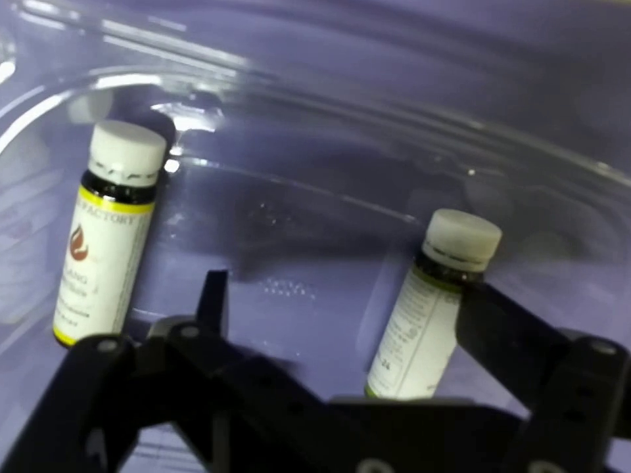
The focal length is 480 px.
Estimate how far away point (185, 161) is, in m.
0.17
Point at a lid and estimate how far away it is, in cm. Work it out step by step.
Location: (127, 146)
Edges: (90, 145), (162, 163)
Span in pixels = √((162 − 90)² + (163 − 145)²) = 74 px
True span ≈ 2.2 cm
Depth = focal length × true span ÷ span in pixels = 480 × 2.2 ÷ 74 = 14.3 cm
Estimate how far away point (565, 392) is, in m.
0.09
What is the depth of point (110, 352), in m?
0.11
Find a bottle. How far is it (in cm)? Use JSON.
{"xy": [417, 347], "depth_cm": 16.3}
